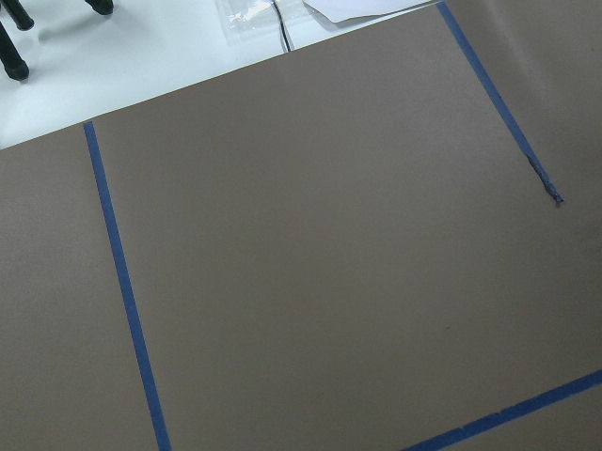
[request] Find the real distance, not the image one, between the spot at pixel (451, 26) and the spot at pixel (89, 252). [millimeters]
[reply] 440 millimetres
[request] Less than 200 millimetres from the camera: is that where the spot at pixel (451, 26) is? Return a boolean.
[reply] false
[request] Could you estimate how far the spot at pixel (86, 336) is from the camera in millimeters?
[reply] 393 millimetres
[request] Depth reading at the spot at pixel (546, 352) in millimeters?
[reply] 370 millimetres
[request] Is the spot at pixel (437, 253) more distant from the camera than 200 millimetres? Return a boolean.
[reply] true
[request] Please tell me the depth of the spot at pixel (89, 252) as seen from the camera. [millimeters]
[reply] 417 millimetres
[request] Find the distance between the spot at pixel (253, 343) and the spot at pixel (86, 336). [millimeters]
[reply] 152 millimetres
